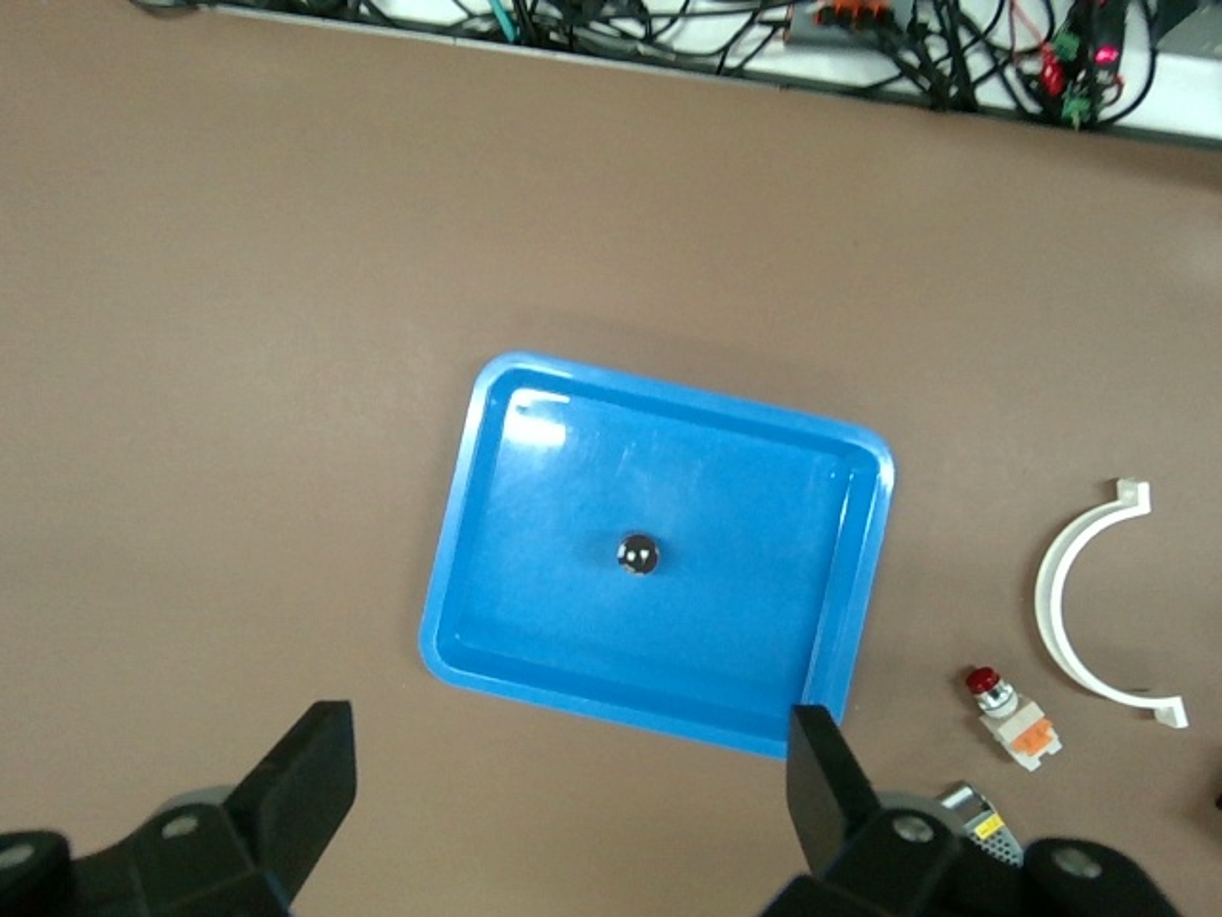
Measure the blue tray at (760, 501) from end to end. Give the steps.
Real size ≈ 33.2 cm
Endpoints: (447, 509), (865, 602)
Size in pixels = √((865 - 447)² + (602 - 509)²) = 428 px
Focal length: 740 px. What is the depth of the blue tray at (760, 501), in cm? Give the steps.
Distance = focal length × real size / size in pixels = 740 × 33.2 / 428 = 57.4 cm
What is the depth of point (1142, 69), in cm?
61.5
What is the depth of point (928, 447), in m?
0.60
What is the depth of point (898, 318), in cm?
60.5
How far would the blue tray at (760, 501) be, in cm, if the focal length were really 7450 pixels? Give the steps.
Distance = focal length × real size / size in pixels = 7450 × 33.2 / 428 = 577.9 cm
